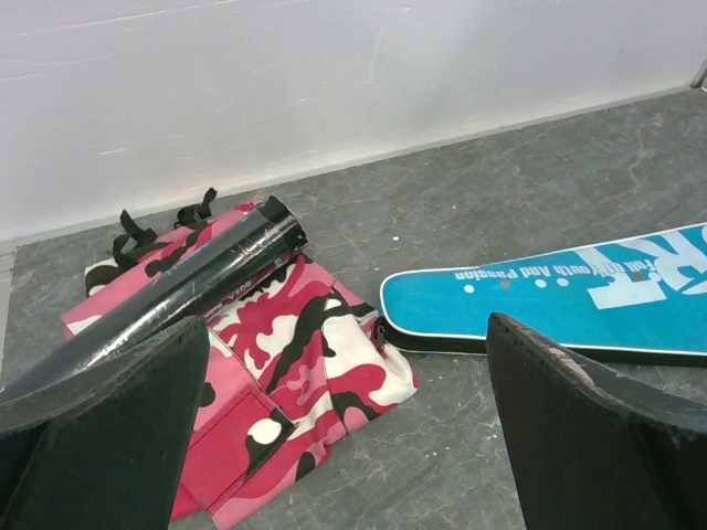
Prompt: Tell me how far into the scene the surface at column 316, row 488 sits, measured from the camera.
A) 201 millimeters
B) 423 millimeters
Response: B

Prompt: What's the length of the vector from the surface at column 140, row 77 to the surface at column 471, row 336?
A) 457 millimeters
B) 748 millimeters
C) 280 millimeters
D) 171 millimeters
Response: A

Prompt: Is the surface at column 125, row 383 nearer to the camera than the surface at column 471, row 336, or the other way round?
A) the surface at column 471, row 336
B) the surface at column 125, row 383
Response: B

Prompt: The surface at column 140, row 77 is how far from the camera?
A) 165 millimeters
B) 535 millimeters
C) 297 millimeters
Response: B

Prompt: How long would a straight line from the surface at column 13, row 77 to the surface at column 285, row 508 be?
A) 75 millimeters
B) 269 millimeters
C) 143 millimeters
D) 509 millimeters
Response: D

